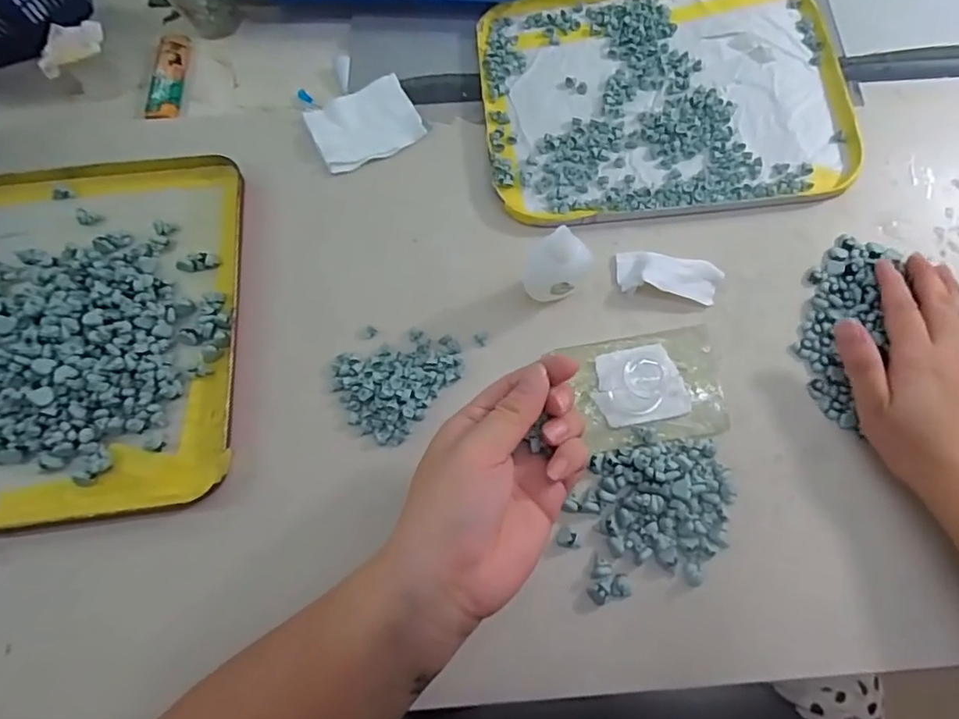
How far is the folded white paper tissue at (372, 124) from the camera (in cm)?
43.7
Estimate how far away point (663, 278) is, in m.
0.383
